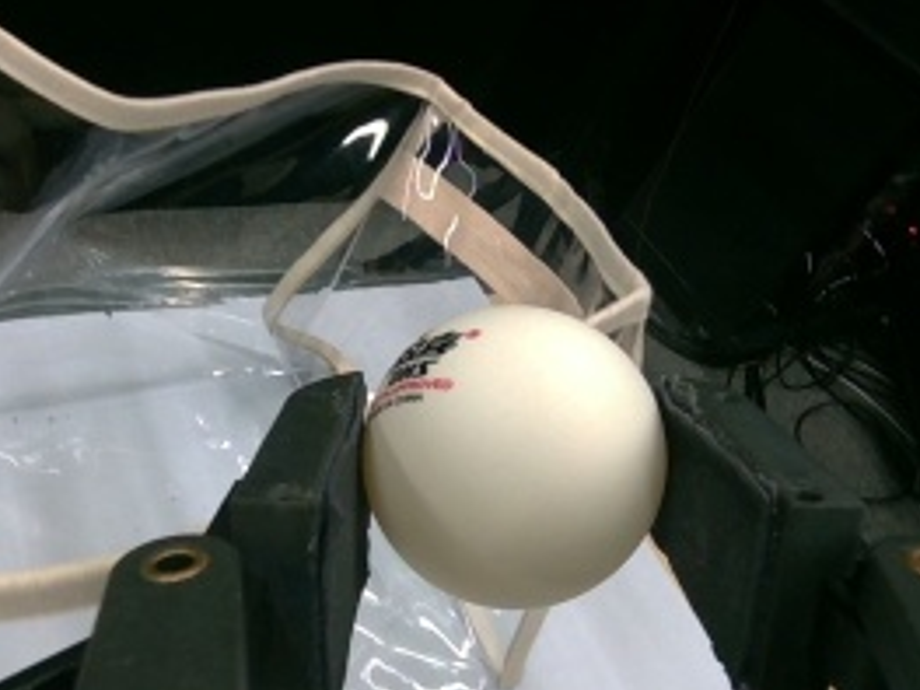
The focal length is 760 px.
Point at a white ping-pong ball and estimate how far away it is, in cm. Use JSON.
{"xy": [515, 450], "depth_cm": 8.6}
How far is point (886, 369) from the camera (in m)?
1.77
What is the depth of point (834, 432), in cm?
161.0
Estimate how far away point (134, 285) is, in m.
0.41
